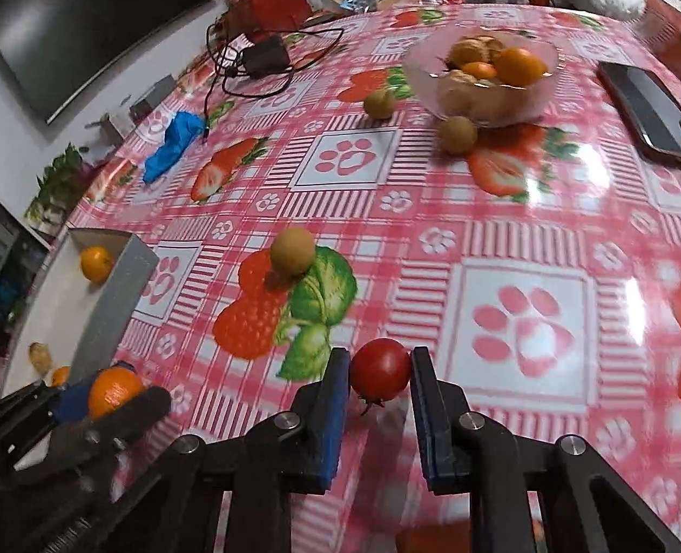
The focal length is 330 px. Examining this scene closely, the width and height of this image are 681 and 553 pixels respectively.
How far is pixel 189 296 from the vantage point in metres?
0.21

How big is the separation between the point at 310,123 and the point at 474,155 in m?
0.16

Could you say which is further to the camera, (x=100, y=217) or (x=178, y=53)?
(x=178, y=53)

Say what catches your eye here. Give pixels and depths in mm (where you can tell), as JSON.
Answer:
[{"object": "tablecloth", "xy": [528, 205], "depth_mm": 163}, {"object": "loose brown fruit", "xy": [294, 252], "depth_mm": 177}, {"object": "red tomato", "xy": [379, 370], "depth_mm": 110}, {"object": "glass bowl", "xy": [485, 70]}]

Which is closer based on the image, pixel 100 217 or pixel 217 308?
pixel 217 308

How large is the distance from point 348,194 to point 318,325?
93 millimetres

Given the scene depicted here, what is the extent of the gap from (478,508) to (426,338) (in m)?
0.10

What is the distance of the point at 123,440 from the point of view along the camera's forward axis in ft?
0.35

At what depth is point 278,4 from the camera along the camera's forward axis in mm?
1901

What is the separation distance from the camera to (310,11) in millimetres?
2249

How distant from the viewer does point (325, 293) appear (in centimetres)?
17.9

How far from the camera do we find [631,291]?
118 millimetres

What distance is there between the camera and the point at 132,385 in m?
0.14

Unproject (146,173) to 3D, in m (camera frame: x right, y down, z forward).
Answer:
(-0.248, -0.126, 0.353)

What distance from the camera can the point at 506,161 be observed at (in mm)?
186

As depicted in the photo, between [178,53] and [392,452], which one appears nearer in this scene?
[392,452]

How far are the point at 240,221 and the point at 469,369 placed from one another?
18.6 centimetres

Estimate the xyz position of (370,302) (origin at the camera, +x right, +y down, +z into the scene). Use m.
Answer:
(0.015, 0.013, 0.166)
